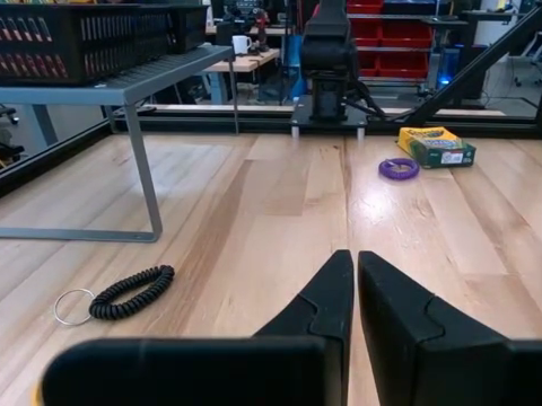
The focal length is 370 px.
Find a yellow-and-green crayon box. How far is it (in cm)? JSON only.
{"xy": [434, 146], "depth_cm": 49.2}
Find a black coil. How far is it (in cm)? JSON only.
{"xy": [157, 275], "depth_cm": 28.5}
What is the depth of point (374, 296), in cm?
8.3
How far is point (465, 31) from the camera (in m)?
3.437
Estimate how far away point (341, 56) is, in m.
0.532
